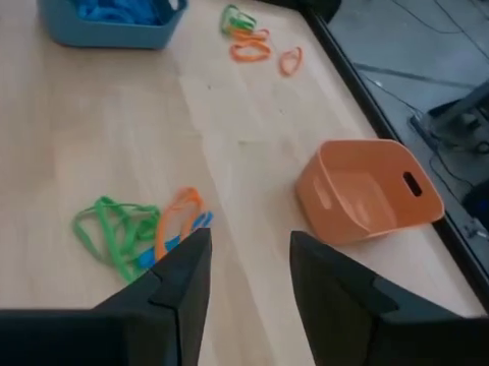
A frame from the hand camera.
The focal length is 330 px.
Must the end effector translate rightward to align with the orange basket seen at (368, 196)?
Yep.
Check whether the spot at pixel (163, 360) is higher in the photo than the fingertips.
Nope.
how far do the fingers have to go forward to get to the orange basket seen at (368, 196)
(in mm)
I'd say 279 mm.
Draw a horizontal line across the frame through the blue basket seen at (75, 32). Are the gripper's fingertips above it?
Nope.
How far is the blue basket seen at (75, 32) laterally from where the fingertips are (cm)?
Just about 15.6 cm left.
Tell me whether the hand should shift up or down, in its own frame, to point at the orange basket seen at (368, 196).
Move the gripper down.
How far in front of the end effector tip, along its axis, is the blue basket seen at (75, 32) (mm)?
263 mm along the approach axis.
